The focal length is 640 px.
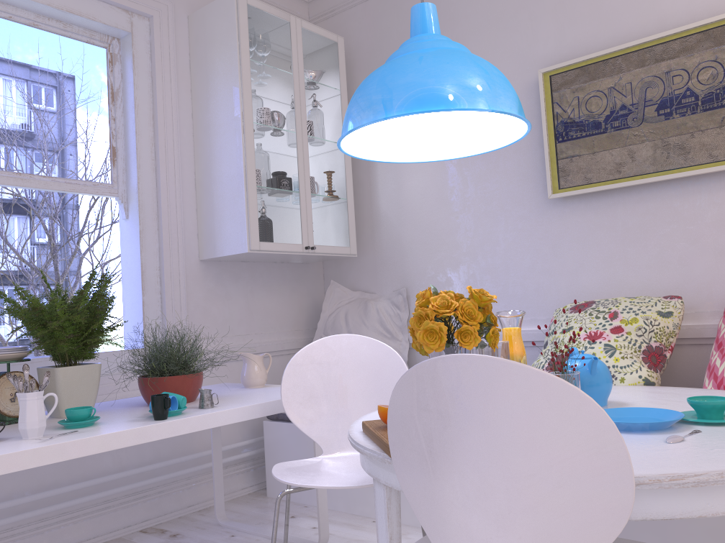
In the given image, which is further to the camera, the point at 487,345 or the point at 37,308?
the point at 37,308

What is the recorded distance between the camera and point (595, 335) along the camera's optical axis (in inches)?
101

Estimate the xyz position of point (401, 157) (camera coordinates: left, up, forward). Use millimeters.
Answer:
(-131, 383, 2150)

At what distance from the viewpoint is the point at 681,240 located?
2727 mm

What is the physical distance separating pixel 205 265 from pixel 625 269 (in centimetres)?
206

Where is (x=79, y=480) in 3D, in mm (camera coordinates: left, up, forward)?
(1216, -898, 2744)

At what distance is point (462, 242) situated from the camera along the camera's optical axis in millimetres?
3408

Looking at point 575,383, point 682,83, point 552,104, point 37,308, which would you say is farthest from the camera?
point 552,104

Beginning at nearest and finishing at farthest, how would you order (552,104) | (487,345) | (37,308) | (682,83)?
(487,345)
(37,308)
(682,83)
(552,104)

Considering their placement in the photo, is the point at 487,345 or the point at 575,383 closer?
the point at 575,383

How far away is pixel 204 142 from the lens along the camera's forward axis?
3.30 meters

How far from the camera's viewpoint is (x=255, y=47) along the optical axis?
10.6 feet

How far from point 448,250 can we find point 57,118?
6.68ft

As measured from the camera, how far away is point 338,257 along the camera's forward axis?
12.0 ft

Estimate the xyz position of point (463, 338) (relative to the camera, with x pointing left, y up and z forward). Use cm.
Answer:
(-24, -16, 153)

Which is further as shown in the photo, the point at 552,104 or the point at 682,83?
the point at 552,104

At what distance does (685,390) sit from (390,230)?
208cm

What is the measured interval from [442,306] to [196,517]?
204 centimetres

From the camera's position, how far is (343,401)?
7.20 feet

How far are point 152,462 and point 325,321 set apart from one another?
1217 mm

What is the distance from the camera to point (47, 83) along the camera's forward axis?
2.94 m

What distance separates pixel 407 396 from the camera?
3.64ft

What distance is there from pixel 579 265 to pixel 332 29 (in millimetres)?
2176
